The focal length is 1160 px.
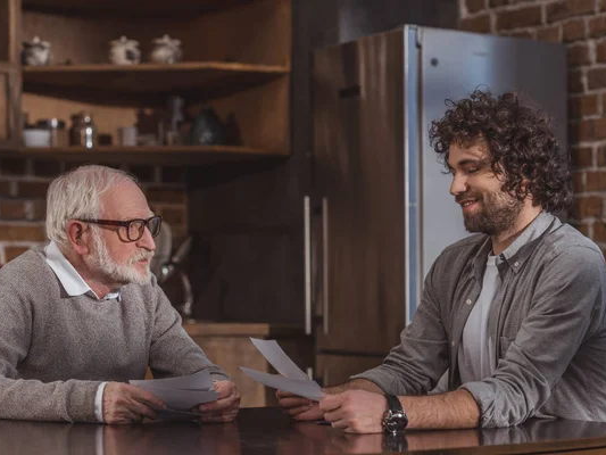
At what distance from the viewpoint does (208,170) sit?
499 centimetres

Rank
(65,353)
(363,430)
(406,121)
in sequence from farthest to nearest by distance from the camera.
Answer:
(406,121) > (65,353) > (363,430)

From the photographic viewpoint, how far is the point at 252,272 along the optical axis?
470cm

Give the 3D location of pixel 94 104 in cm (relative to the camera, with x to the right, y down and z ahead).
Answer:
(-88, -52, 488)

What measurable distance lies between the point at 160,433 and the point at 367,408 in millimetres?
385

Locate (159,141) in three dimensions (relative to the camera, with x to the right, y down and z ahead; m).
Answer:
(-0.60, -0.36, 4.82)

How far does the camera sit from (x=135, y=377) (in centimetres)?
275

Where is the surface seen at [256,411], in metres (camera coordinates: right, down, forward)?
(-0.10, 0.40, 2.52)

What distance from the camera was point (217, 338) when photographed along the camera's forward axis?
4.25 meters

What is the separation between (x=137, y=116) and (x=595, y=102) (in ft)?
6.30

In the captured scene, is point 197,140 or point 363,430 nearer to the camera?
point 363,430

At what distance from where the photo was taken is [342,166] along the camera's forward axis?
13.6 feet

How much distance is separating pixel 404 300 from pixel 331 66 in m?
0.93

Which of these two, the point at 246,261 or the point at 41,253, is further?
the point at 246,261

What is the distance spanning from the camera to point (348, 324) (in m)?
4.10

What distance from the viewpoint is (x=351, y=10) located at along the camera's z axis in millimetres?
4431

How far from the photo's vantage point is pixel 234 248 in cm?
480

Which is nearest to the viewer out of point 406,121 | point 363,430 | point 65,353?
point 363,430

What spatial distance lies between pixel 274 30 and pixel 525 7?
38.8 inches

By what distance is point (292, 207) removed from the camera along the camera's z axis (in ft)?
14.8

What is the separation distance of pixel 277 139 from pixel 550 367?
94.0 inches

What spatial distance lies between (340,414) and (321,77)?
2340 millimetres
